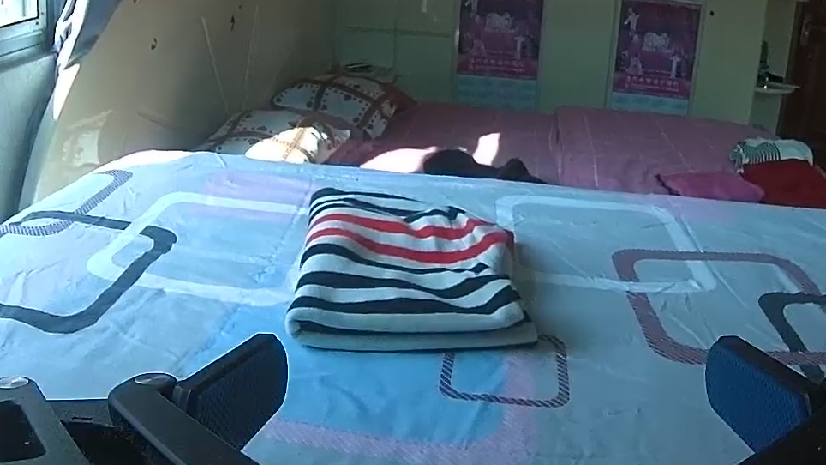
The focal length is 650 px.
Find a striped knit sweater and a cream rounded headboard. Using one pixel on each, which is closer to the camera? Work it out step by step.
Striped knit sweater: pixel (392, 273), depth ≈ 59.2 cm
Cream rounded headboard: pixel (215, 25), depth ≈ 167.1 cm
Compare the depths: 59.2 < 167.1
Closer to the camera: striped knit sweater
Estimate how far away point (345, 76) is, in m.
2.23
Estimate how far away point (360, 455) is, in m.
0.42
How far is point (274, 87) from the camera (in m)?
2.16
